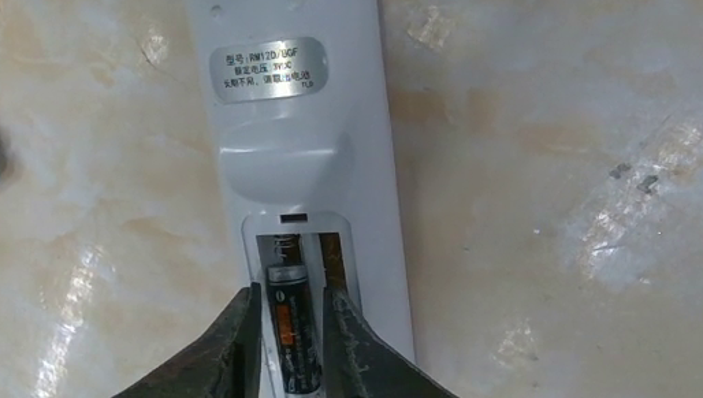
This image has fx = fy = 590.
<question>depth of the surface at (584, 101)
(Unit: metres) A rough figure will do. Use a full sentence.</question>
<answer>The surface at (584, 101) lies at roughly 0.14 m from the camera.</answer>
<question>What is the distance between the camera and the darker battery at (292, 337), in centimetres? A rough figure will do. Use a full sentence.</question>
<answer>The darker battery at (292, 337) has a depth from the camera of 15 cm.</answer>
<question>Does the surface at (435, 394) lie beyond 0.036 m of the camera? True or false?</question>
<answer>True.</answer>
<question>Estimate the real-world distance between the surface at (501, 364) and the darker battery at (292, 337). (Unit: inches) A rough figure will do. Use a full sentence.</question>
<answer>The segment joining the surface at (501, 364) and the darker battery at (292, 337) has a length of 2 in.</answer>
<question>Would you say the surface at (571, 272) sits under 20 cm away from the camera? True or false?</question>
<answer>True.</answer>
